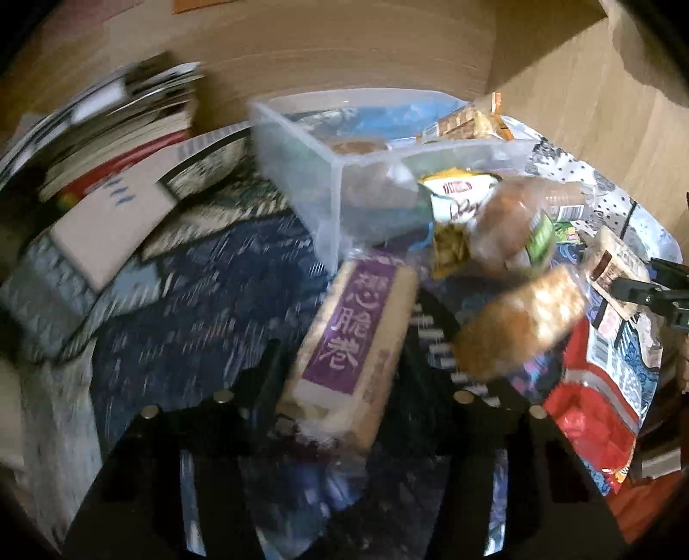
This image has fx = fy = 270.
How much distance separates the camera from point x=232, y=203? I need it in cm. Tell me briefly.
19.9 centimetres, roughly.

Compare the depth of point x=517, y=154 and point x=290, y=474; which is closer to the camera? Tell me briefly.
Looks like point x=290, y=474.

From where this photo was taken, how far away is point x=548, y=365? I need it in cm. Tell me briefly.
Roughly 11.6 centimetres from the viewpoint.

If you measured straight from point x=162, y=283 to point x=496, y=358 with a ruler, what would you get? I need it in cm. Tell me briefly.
19.9 centimetres

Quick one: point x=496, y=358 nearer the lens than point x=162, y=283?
Yes

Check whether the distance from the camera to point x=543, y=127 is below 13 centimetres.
No

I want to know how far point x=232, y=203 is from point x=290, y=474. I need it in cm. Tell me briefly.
It's about 19.5 centimetres.

